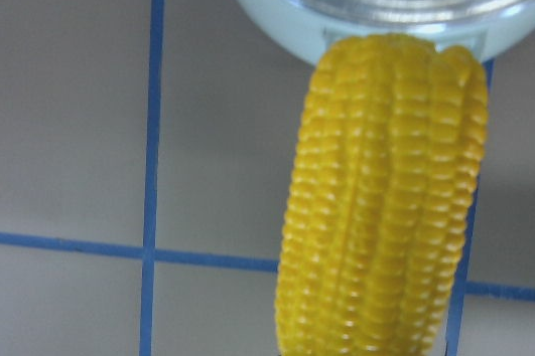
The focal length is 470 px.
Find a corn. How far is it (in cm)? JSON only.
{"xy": [394, 131], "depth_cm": 10.9}
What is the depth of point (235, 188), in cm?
34.5
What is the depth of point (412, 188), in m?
0.11
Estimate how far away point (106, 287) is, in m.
0.37
